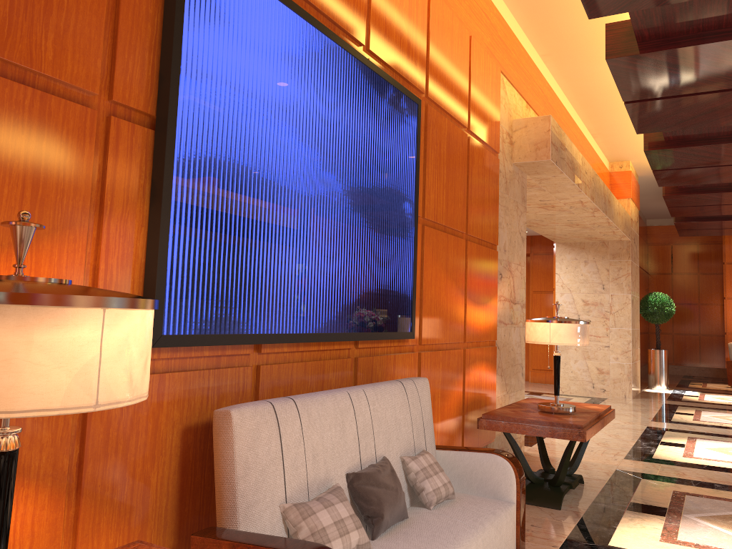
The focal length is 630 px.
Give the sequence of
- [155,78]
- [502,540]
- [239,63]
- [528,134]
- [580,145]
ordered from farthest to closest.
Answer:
[580,145] → [528,134] → [502,540] → [239,63] → [155,78]

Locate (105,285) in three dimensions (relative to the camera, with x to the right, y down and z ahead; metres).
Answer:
(-0.79, 0.11, 1.92)

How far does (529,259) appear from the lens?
13668 millimetres

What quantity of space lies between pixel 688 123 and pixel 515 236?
84.7 inches

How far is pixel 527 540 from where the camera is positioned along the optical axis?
144 inches

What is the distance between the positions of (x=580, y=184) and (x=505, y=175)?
174 cm

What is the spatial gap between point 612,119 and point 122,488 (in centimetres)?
872

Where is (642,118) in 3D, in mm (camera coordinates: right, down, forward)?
(2714, -1286, 6223)

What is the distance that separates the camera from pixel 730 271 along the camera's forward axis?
1446cm

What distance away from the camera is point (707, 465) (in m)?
5.84

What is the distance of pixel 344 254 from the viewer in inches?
120

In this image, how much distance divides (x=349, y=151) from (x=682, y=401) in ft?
32.5

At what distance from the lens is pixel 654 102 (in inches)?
227

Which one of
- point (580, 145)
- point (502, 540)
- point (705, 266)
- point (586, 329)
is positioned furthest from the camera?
point (705, 266)

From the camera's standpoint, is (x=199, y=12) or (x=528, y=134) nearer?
(x=199, y=12)

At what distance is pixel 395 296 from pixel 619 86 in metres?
3.21

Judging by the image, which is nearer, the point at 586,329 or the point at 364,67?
the point at 364,67

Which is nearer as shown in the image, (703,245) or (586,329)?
(586,329)

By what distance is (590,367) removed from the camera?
11.2 meters

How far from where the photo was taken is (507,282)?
5771 mm

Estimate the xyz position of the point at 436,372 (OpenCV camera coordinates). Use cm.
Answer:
(46, 81, 415)

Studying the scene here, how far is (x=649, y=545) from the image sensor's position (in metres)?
3.65

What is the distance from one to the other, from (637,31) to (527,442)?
4123 mm
